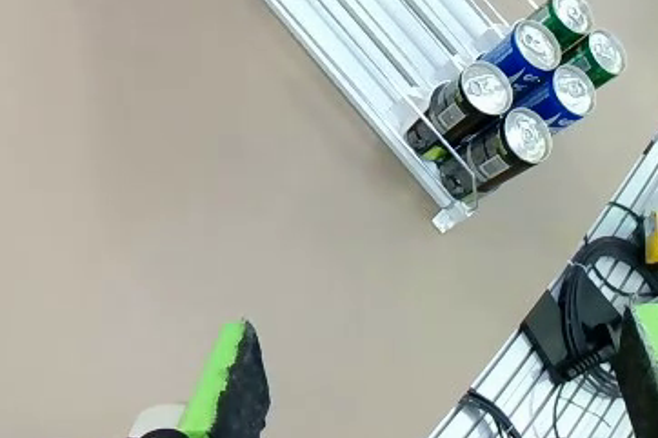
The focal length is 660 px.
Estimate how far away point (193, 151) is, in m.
0.557
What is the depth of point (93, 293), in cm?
47.6
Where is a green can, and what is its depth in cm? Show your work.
Position in the image: (564, 15)
Opposite edges: (549, 0), (582, 39)
Size in the image = √((582 - 549)² + (39 - 0)²) = 51 px
Physical size ≈ 5.0 cm
Distance from the camera = focal length · physical size / size in the image = 660 · 5.0 / 51 = 64.7 cm
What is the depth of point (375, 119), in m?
0.642
